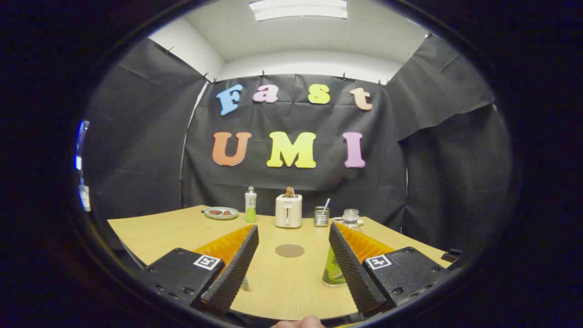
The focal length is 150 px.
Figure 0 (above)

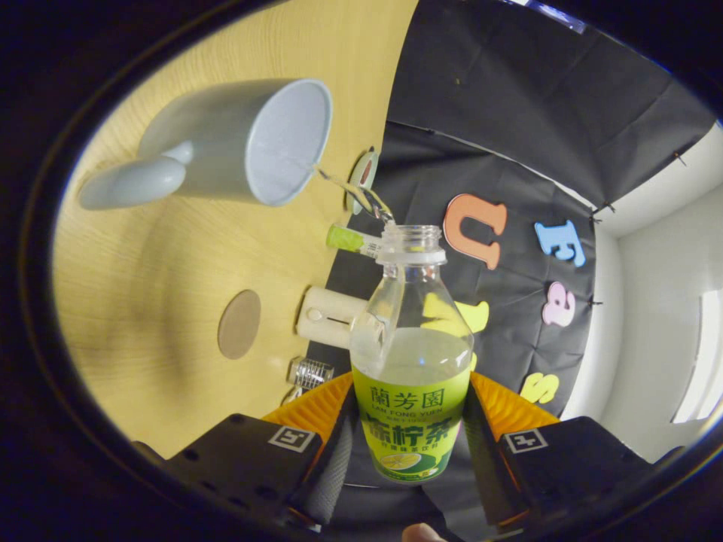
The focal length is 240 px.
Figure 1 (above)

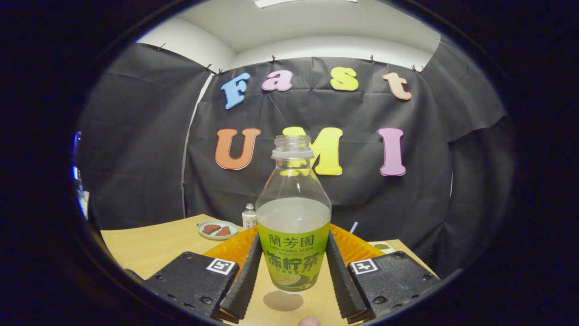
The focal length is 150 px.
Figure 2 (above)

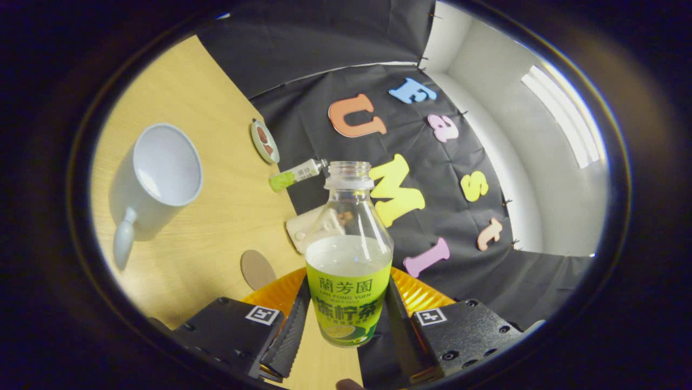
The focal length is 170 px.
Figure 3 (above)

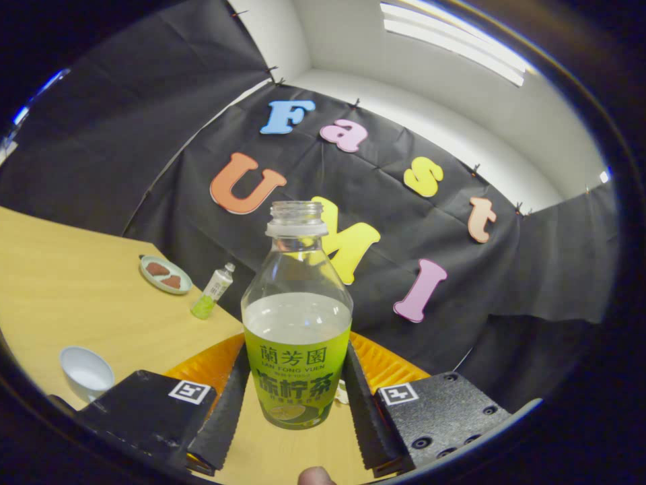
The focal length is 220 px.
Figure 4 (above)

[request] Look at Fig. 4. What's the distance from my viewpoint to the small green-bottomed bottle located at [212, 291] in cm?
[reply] 53.4 centimeters
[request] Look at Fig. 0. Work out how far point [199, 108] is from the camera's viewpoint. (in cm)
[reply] 108.7 centimeters
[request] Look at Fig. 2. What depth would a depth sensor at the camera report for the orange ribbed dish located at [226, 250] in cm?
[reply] 8.5 centimeters
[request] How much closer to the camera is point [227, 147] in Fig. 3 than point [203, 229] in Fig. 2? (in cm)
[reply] 20.1 centimeters
